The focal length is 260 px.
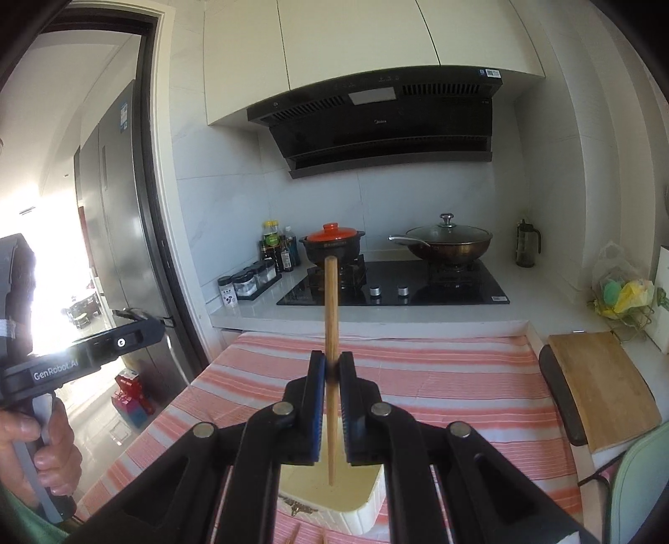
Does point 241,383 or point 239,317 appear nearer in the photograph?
point 241,383

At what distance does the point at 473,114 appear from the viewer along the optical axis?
0.67m

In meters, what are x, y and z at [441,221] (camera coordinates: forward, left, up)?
(1.032, -0.490, 0.298)

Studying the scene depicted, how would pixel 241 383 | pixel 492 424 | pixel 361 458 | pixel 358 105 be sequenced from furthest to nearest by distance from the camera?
pixel 358 105 > pixel 241 383 > pixel 492 424 > pixel 361 458

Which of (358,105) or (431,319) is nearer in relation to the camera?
(431,319)

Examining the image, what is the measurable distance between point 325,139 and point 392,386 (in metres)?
0.91

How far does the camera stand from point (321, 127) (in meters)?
0.86

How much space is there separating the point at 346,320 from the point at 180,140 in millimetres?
830

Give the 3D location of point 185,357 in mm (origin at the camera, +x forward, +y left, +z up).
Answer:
(938, 610, -287)

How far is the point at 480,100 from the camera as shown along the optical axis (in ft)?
2.00

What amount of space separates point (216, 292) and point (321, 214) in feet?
2.00

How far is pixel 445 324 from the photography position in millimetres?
601

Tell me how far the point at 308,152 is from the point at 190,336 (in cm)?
86.9

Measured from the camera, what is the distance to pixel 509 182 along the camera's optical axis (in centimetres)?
84.8

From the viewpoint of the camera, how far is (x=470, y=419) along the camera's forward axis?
0.37 m

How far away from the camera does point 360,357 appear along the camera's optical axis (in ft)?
2.02

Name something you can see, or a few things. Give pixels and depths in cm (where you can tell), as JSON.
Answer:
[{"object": "stove", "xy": [393, 288], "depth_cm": 83.3}, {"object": "cutting board", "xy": [602, 385]}, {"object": "container", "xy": [359, 506], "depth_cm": 18.7}]

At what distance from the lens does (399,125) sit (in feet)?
2.61
